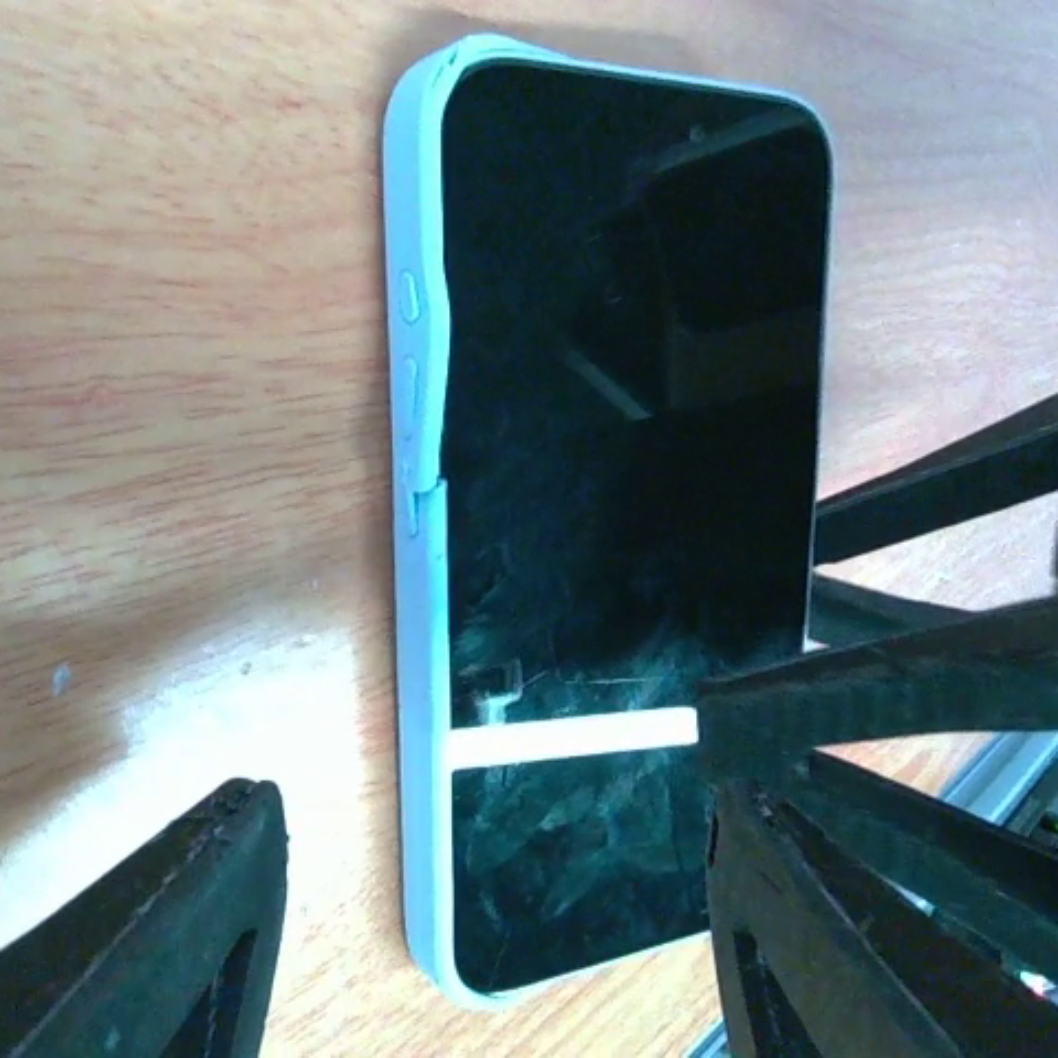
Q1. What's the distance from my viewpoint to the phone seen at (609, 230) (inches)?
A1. 5.2 inches

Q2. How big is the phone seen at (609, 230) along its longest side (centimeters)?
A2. 15.1 centimeters

